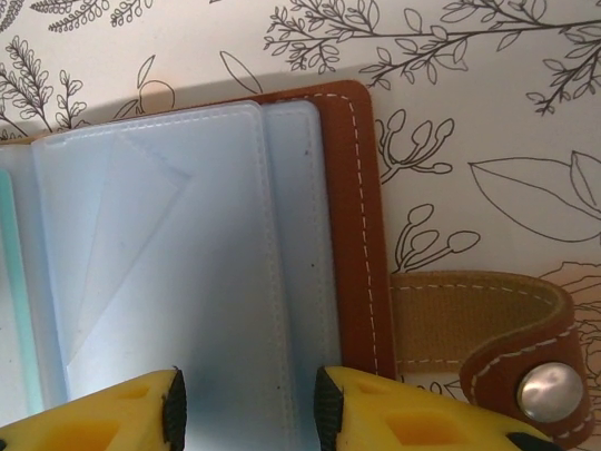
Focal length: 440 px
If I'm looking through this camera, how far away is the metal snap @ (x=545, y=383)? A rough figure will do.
About 8 centimeters.
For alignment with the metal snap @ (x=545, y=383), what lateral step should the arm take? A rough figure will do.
5 centimeters to the right.
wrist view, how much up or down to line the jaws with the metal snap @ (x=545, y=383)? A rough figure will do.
1 centimeter up.
